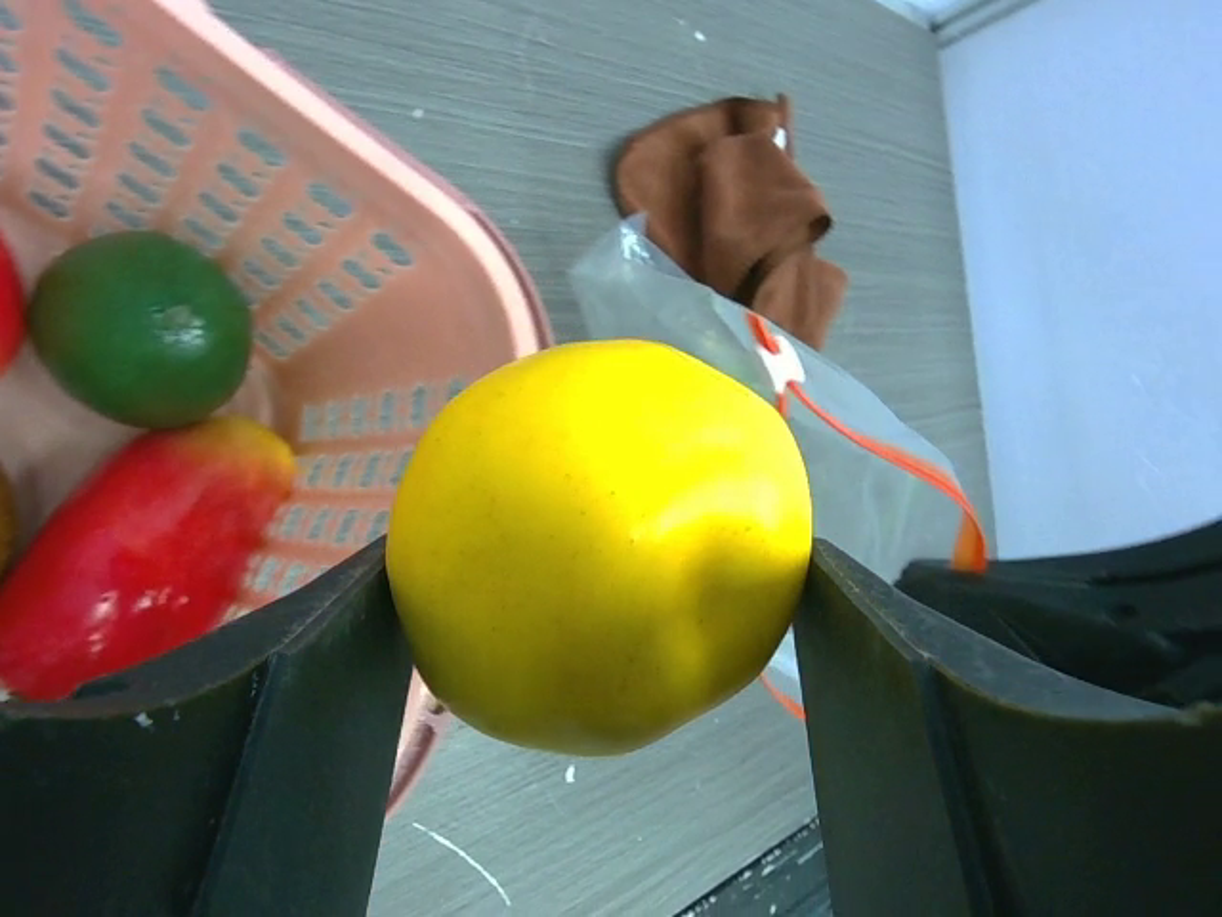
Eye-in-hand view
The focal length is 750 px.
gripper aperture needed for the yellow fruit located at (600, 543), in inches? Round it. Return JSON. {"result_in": 3}
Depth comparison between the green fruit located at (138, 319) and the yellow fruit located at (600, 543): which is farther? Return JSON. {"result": "green fruit"}
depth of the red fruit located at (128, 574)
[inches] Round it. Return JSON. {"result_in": 10}
